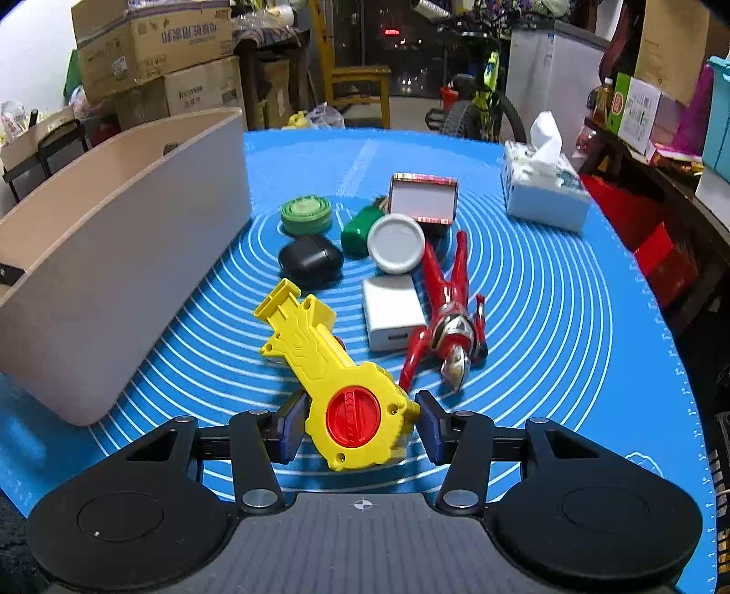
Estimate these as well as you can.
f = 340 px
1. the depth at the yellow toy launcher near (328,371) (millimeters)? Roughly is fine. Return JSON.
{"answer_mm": 135}
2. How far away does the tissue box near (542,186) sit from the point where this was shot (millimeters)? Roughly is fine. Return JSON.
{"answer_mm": 292}
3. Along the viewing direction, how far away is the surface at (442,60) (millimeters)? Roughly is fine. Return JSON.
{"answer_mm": 2240}
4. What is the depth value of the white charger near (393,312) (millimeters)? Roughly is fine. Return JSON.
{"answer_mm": 207}
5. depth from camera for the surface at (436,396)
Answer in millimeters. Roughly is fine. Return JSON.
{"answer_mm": 192}
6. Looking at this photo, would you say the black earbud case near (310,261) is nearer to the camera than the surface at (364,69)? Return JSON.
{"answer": true}
